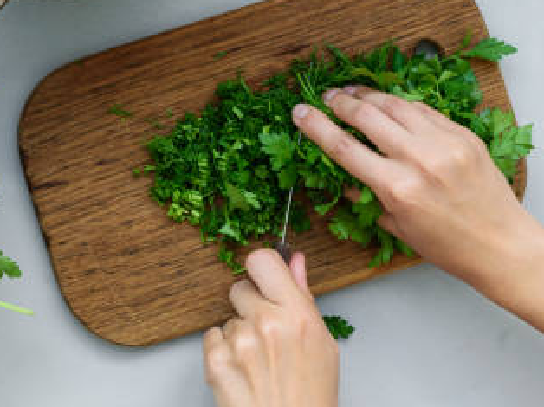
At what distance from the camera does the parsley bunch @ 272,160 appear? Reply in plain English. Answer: Maybe 577 millimeters.
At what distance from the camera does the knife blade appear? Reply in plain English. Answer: Roughly 587 millimeters.
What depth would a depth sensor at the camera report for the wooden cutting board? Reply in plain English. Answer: Estimated at 609 millimeters.
